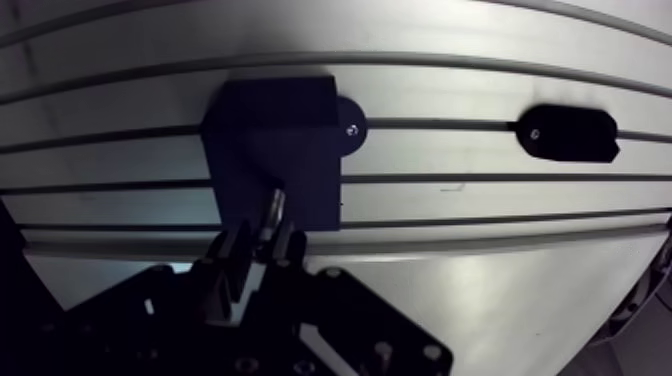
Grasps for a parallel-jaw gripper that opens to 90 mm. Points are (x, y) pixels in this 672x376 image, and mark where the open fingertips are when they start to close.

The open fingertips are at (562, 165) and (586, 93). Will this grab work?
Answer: Yes

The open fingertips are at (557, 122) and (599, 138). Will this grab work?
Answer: No

